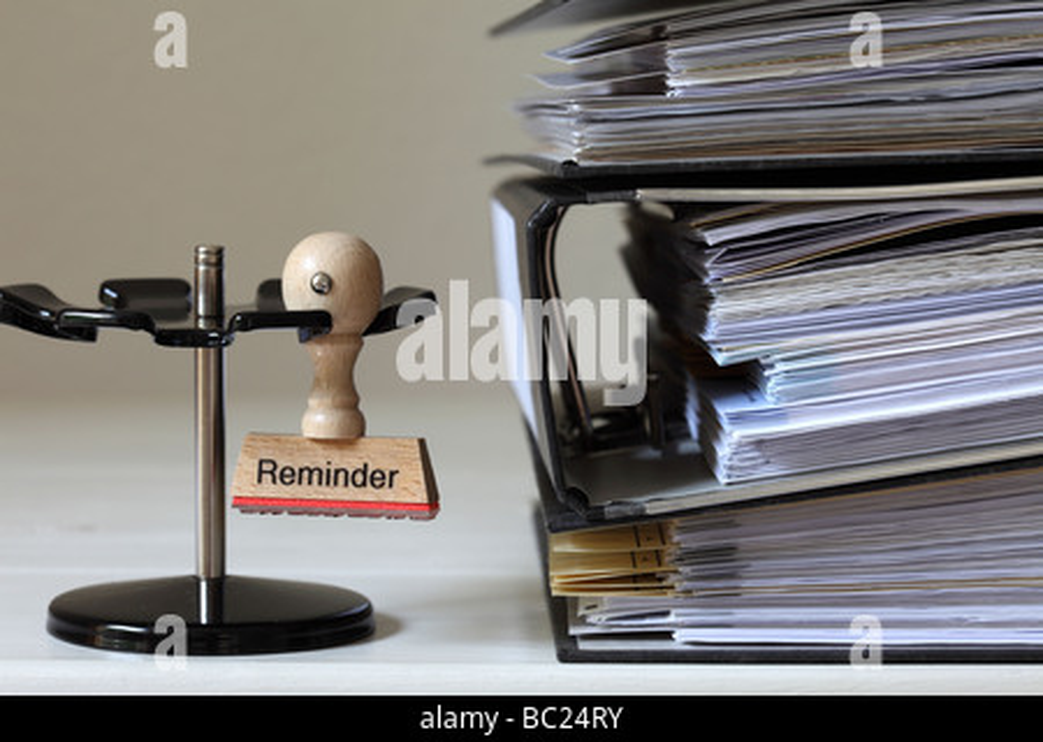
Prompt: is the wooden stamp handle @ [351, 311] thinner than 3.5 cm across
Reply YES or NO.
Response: YES.

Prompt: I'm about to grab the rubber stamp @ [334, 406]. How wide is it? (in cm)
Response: 5.0 cm.

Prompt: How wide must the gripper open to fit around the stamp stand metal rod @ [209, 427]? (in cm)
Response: 0.8 cm.

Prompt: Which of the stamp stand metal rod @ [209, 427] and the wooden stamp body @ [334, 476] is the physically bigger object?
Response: The stamp stand metal rod.

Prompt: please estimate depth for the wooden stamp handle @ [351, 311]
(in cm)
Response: 74.1 cm.

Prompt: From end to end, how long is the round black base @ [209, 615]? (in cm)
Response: 9.4 cm.

